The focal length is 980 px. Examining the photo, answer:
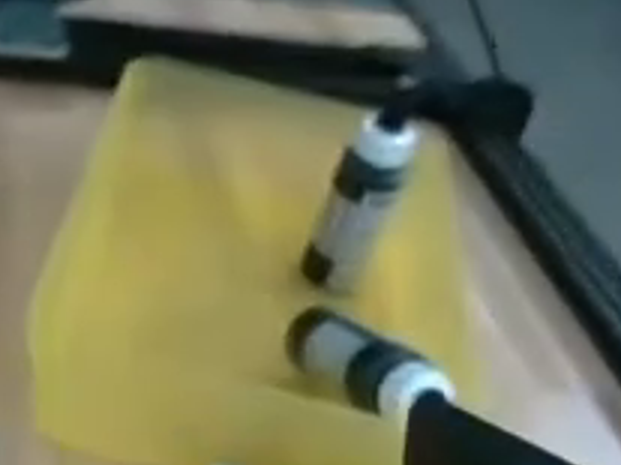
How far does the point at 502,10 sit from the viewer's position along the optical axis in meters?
3.596

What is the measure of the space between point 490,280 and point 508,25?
303.0cm

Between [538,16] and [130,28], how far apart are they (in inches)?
123.48

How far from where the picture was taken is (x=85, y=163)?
0.589 meters

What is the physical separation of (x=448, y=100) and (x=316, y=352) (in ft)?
1.077

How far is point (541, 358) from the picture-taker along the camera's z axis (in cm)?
55.8

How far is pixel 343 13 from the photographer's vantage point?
87.8cm

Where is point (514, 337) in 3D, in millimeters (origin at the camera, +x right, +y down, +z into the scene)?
(109, 59, 567)

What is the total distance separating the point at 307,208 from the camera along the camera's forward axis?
61.4cm

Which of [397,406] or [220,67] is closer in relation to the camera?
[397,406]

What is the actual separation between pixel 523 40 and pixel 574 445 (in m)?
3.064

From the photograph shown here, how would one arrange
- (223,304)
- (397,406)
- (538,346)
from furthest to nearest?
(538,346), (223,304), (397,406)

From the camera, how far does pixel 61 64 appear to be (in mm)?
646

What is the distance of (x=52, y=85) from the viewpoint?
0.652 meters

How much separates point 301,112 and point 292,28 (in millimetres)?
245

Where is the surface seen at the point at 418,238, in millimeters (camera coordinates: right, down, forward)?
(55, 4, 544)

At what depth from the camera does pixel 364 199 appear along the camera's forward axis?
514 mm

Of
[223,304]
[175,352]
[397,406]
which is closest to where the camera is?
[397,406]

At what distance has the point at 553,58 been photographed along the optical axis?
3.372m

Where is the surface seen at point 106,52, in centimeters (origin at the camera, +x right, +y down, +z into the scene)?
(-14.2, -12.5, 67.3)

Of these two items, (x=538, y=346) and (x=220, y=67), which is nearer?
(x=538, y=346)

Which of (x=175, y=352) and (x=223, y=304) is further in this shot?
(x=223, y=304)

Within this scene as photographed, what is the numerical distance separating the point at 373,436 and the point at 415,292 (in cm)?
15.9
